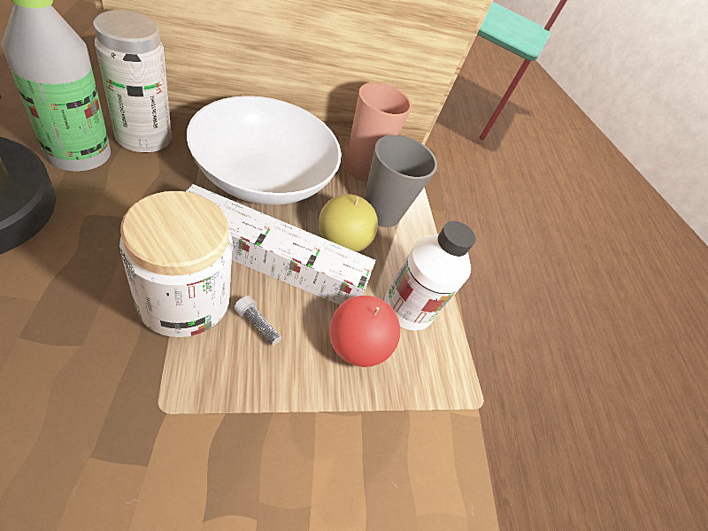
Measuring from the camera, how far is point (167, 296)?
31.8 cm

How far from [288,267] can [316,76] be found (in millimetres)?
266

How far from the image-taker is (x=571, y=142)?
245.0 cm

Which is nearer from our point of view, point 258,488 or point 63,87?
point 258,488

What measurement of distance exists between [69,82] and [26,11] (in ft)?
0.188

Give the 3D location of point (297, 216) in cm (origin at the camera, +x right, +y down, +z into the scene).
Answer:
(-6.6, -5.8, 49.9)

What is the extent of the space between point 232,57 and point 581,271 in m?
1.719

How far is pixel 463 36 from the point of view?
0.519 metres

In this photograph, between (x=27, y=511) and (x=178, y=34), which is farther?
(x=178, y=34)

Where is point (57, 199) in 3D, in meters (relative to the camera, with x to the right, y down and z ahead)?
(-0.300, -0.067, 0.429)

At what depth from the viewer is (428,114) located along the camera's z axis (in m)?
0.604

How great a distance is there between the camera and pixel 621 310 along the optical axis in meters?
1.707

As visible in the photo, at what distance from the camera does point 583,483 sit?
4.011ft

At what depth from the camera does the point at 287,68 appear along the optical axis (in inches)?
20.41

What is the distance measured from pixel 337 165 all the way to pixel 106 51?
0.249 meters

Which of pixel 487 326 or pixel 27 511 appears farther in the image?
pixel 487 326

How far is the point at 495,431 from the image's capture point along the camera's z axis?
1.248 meters
